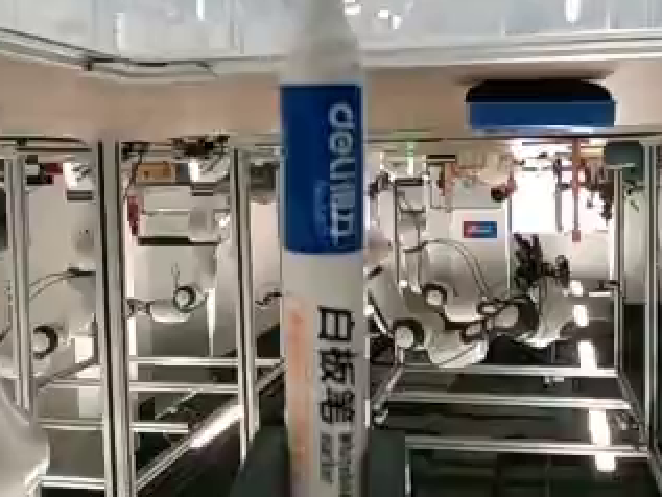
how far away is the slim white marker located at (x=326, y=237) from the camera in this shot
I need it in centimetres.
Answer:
Roughly 12.9 centimetres.
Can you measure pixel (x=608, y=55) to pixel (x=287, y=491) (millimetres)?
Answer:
My estimate is 245 millimetres.
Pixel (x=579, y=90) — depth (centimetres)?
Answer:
Estimated at 59.3 centimetres.
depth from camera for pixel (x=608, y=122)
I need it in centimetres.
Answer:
Close to 59.5 centimetres.
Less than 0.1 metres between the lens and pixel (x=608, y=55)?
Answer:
No
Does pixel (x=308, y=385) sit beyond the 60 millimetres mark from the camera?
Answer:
Yes
